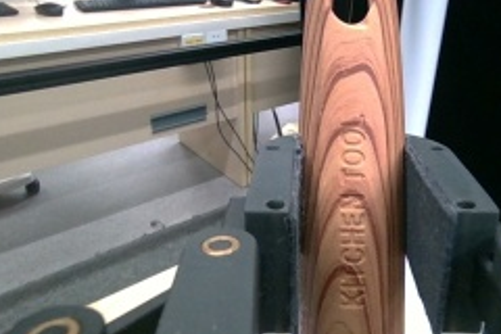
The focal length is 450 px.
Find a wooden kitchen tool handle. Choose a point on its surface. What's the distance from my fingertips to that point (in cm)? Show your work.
Where the fingertips would meet: pixel (341, 178), depth ~ 11.4 cm
Wooden kitchen tool handle: pixel (349, 92), depth ~ 9.6 cm
Forward = object depth - fingertip depth = 9.6 - 11.4 = -1.8 cm
Right of the fingertips ~ 0.0 cm
Down from the fingertips ~ -1.9 cm
Straight-line distance = sqrt(forward**2 + right**2 + down**2) = sqrt((-1.8)**2 + 0.0**2 + (-1.9)**2) = 2.6 cm
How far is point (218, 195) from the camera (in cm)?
184.4
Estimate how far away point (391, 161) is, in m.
0.097
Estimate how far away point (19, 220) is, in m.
1.645
